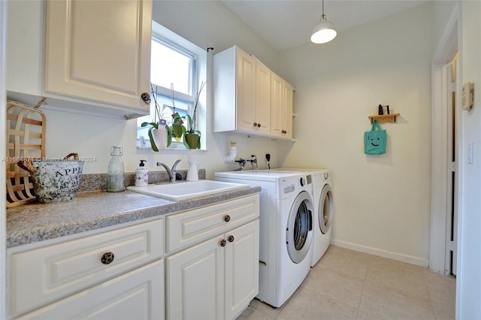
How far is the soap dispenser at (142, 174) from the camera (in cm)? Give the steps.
Edges: (142, 159), (141, 186)
Physical span ≈ 17.5 cm
Apparent span = √((142 - 141)² + (186 - 159)²) = 27 px
Focal length ≈ 210 px
Distance = focal length · physical span / apparent span = 210 · 17.5 / 27 = 136.1 cm
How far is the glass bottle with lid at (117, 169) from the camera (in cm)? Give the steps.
Edges: (116, 145), (115, 192)
Physical span ≈ 27.4 cm
Apparent span = √((116 - 115)² + (192 - 145)²) = 47 px
Distance = focal length · physical span / apparent span = 210 · 27.4 / 47 = 122.4 cm
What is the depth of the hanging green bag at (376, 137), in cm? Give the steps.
Edges: (375, 120), (375, 155)
Physical span ≈ 39.0 cm
Apparent span = 155 - 120 = 35 px
Distance = focal length · physical span / apparent span = 210 · 39.0 / 35 = 234.0 cm
